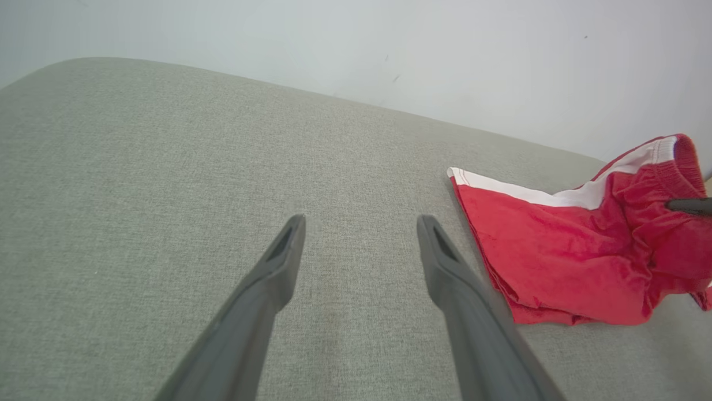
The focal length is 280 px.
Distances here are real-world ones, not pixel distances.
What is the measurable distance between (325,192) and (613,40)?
757mm

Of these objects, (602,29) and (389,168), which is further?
(602,29)

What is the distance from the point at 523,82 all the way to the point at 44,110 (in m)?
0.78

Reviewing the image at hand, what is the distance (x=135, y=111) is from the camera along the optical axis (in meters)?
0.26

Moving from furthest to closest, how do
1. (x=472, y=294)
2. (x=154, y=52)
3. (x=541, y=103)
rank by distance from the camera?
(x=541, y=103) → (x=154, y=52) → (x=472, y=294)

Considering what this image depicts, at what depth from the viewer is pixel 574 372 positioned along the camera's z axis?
7.90 inches

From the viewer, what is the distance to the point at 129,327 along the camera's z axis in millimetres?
144

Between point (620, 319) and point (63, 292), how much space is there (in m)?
0.39

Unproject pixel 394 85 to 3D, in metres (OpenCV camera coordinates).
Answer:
(0.079, -0.243, 0.587)

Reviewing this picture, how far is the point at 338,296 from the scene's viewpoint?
0.604ft

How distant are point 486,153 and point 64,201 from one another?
43.9 centimetres

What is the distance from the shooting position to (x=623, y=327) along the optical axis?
24.0 cm

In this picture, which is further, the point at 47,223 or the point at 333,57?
the point at 333,57

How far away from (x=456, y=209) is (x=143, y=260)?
24.9 centimetres

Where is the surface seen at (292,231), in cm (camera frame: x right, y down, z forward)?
(-2.2, 1.0, 9.5)

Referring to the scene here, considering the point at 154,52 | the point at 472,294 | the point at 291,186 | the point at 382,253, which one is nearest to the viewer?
the point at 472,294

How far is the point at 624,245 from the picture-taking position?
0.26 m

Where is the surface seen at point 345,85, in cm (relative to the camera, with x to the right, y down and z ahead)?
(-2.3, -23.7, 57.7)

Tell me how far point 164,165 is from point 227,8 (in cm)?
39.1

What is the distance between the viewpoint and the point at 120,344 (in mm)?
139

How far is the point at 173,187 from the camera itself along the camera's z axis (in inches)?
8.16

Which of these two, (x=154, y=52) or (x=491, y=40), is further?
(x=491, y=40)

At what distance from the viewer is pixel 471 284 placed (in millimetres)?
72
